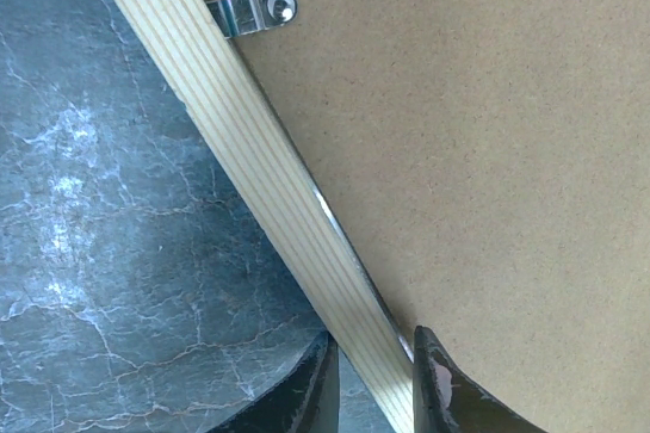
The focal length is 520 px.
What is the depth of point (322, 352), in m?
0.121
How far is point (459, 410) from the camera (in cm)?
8.7
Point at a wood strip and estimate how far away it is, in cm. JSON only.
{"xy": [197, 60], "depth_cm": 11.0}
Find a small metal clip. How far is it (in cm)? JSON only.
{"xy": [246, 12], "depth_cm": 11.6}
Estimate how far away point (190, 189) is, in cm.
12.9
